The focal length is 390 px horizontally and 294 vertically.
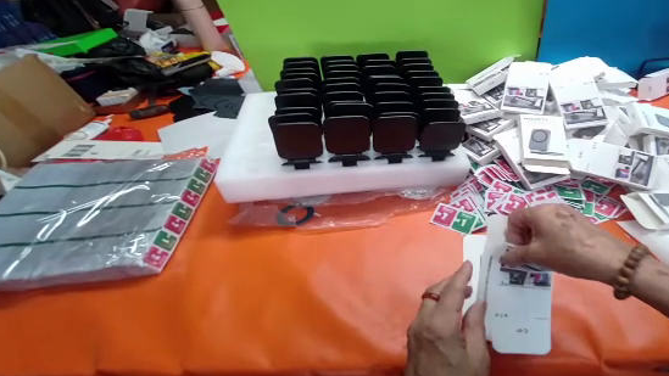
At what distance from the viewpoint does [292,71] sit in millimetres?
612

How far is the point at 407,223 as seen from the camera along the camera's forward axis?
563mm

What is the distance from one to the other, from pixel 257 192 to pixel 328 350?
250 millimetres

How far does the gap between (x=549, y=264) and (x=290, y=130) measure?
0.353 meters

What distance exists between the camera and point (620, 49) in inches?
23.98

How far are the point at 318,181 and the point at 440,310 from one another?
0.285 m

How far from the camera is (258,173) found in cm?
56.9

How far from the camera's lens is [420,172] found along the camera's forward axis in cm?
55.9

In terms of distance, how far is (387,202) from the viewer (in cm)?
59.3

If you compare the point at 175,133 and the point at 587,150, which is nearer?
the point at 587,150

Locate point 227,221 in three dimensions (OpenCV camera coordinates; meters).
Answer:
(-0.149, 0.057, 0.637)

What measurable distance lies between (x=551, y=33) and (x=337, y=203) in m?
0.555

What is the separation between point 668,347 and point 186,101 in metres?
0.996

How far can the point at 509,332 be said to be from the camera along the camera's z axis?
386 mm

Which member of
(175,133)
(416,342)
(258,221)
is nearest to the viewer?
(416,342)

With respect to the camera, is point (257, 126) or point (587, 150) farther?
point (257, 126)

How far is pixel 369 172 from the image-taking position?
0.559 metres

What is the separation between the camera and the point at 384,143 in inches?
20.92

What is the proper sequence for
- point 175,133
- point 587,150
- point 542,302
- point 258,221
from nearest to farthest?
1. point 542,302
2. point 587,150
3. point 258,221
4. point 175,133

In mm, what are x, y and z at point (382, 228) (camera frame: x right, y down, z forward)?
(68, 70, 566)

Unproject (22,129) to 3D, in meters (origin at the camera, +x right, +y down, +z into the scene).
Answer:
(-0.569, -0.157, 0.829)

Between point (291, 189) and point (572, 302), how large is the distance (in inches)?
14.98
